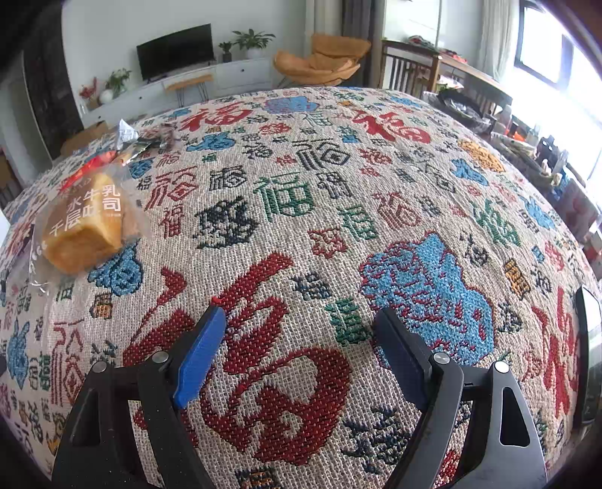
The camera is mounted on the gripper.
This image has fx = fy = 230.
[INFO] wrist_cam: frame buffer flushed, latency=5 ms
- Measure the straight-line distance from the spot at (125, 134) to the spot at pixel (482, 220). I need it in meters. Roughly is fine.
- 0.45 m
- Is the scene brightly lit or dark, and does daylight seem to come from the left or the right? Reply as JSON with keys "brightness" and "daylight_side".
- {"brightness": "bright", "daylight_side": "right"}
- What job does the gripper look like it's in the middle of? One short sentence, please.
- The open gripper seems to be poised over a covered surface, perhaps about to pick up one of the packaged items, though the exact task isn't clear.
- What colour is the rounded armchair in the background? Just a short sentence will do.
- The armchair is a tan, orange-brown colour.
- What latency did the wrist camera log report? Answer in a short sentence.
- The log reported a latency of 5 ms.
